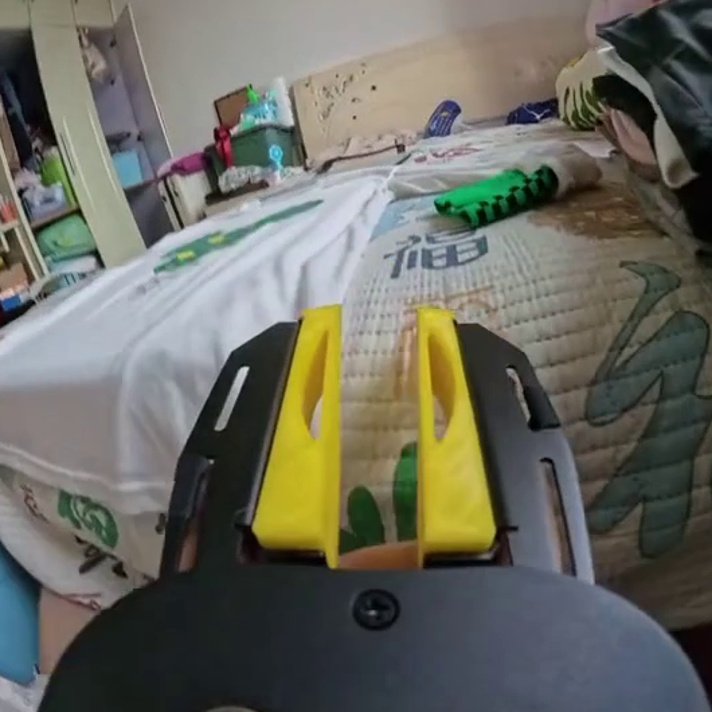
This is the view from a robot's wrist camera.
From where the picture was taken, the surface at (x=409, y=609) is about 5 centimeters away.
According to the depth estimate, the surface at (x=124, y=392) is 29 centimeters from the camera.
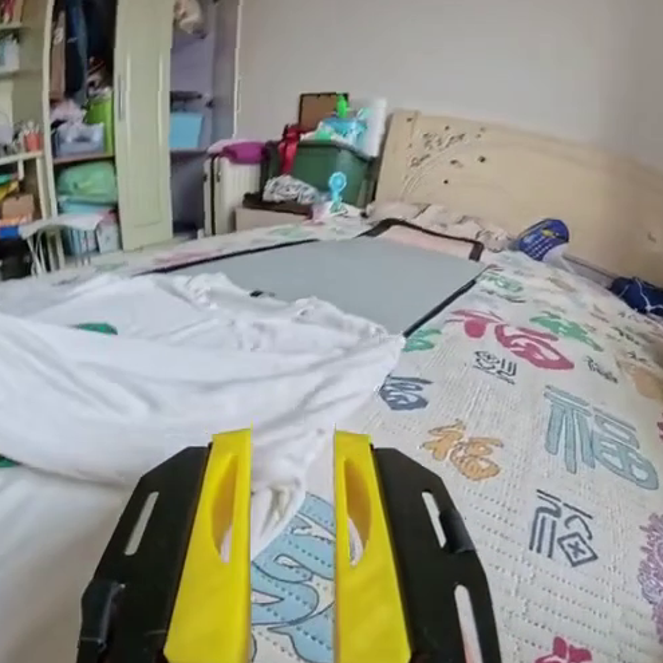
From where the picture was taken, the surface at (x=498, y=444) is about 40 centimeters away.
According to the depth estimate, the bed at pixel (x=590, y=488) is 35 centimeters from the camera.
